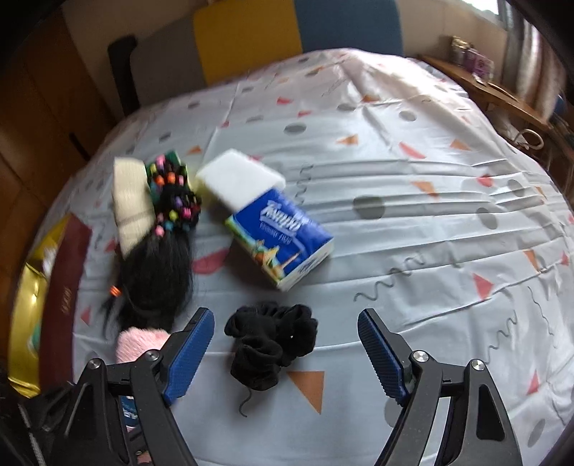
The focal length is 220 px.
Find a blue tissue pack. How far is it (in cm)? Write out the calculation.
Location: (283, 237)
Edge pixels: (253, 258), (305, 213)
Apparent size = √((305 - 253)² + (258 - 213)²) = 69 px
Real size ≈ 5.2 cm
Distance = focal length · real size / apparent size = 220 · 5.2 / 69 = 16.6 cm
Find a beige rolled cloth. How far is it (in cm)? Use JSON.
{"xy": [129, 201], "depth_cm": 16.5}
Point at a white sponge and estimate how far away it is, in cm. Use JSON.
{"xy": [240, 176], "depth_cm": 21.0}
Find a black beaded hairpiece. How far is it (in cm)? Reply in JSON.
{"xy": [158, 258], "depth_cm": 15.6}
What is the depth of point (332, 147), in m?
0.239
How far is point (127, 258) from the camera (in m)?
0.152
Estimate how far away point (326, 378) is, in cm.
12.7
